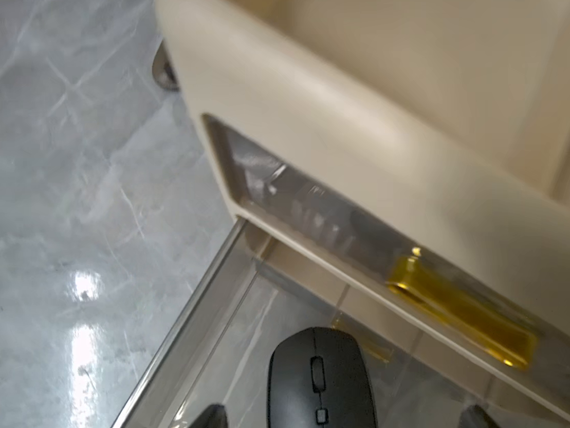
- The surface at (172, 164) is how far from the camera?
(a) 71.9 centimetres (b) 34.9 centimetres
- b
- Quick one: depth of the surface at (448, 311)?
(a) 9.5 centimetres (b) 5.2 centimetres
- a
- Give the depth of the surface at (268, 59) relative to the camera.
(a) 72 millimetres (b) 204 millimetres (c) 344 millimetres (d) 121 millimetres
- a
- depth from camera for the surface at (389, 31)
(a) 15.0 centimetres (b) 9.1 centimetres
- b
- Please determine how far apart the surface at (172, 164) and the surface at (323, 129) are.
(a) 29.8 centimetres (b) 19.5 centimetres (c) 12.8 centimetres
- a
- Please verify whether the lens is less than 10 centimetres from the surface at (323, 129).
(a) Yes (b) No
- a
